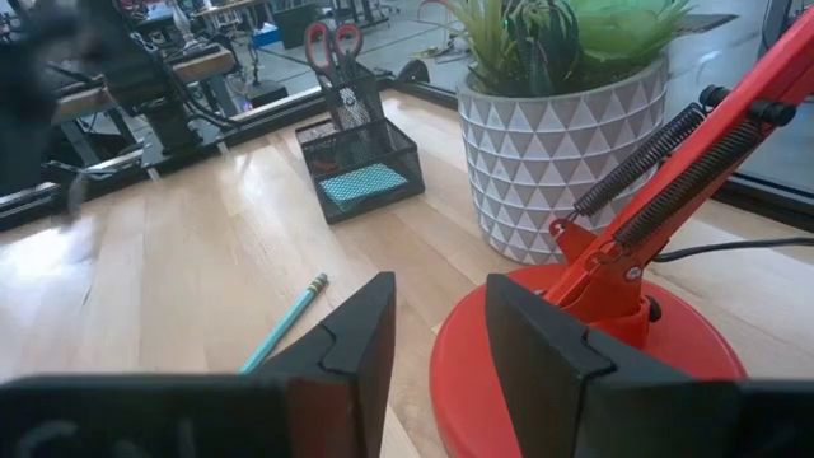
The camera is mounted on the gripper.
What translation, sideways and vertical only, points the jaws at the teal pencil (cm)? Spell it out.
left: ten centimetres, down: eleven centimetres
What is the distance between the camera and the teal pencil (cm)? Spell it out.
twenty-nine centimetres
